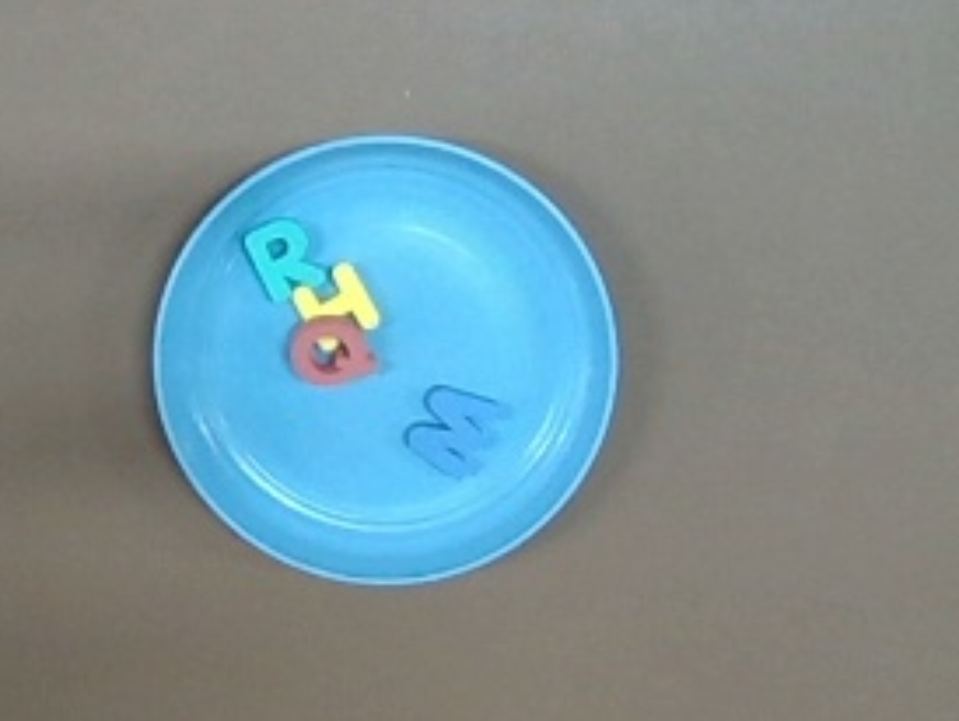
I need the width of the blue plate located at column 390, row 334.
19.8 centimetres
